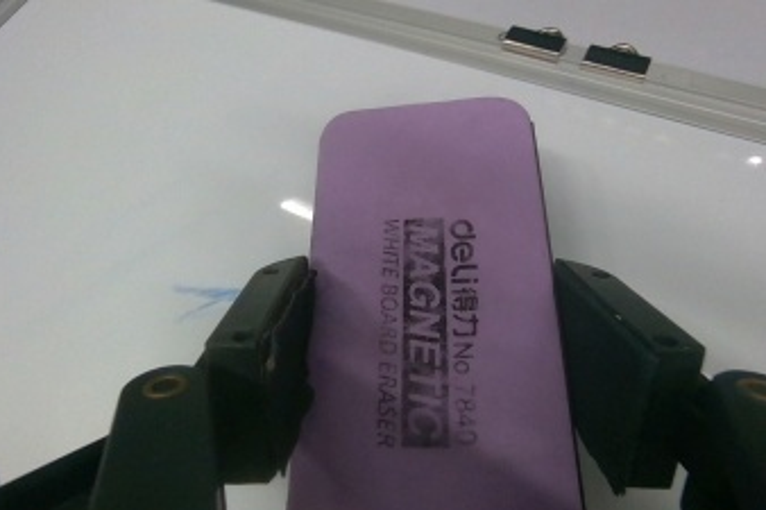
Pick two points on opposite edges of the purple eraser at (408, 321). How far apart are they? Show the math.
Real span ≈ 4.2 cm
Edge pixels: (316, 321), (556, 321)
Span in the image = 556 - 316 = 240 px
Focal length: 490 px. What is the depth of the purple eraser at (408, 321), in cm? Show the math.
Depth = focal length * real span / span in the image = 490 * 4.2 / 240 = 8.6 cm
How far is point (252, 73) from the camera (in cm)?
17.0
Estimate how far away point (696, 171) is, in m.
0.131
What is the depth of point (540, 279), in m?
0.087
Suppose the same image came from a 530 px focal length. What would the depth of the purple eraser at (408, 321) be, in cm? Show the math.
Depth = focal length * real span / span in the image = 530 * 4.2 / 240 = 9.3 cm
